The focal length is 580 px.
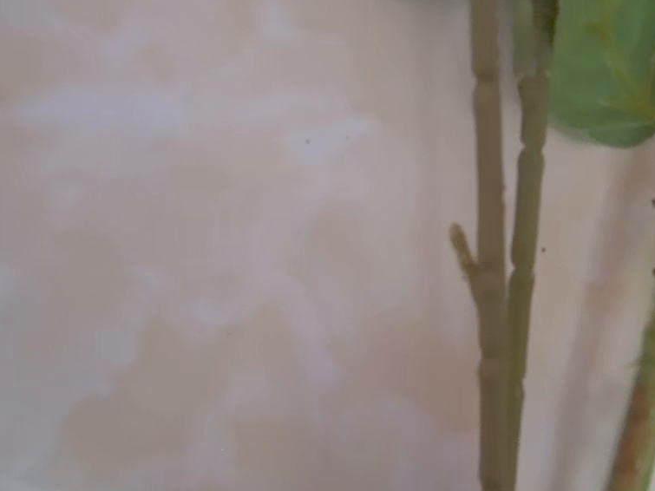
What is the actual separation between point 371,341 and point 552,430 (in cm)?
3.7

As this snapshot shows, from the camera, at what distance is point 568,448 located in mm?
102

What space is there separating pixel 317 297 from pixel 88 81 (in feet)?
0.15

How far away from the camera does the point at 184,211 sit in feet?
0.34

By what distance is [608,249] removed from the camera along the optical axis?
103 millimetres

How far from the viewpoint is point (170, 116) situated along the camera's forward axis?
10.3cm

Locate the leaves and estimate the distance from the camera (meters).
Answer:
(618,36), 0.087 meters

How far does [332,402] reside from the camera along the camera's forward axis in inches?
4.05

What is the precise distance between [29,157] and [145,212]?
17mm

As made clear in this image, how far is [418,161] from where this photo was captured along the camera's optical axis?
103 millimetres

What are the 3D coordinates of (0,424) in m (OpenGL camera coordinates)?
(-0.045, -0.025, -0.103)

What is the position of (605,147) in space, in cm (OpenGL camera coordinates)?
(5.3, 1.8, -10.3)

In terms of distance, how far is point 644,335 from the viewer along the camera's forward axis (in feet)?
0.34

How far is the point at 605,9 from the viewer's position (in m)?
0.08

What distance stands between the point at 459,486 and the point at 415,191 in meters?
0.05
